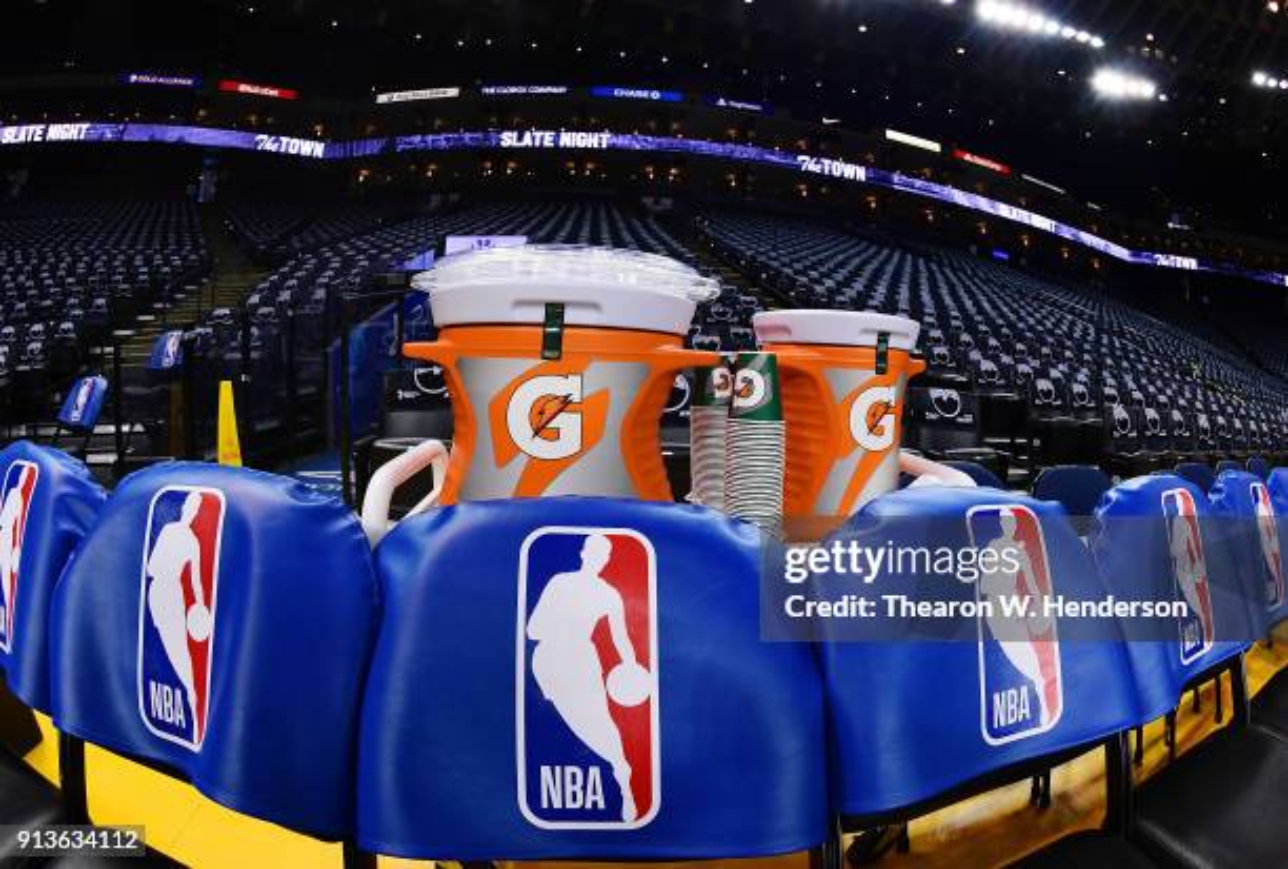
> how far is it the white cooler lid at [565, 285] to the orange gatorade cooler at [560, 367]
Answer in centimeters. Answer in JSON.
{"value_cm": 10}
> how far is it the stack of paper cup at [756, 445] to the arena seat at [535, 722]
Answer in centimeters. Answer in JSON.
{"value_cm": 53}
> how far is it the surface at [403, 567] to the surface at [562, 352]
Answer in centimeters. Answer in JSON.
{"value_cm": 34}
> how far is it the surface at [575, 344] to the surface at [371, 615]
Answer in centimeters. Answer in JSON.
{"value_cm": 42}
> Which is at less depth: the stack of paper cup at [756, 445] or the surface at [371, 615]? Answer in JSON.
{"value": "surface at [371, 615]"}
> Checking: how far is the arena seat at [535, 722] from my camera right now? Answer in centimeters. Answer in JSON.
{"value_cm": 115}
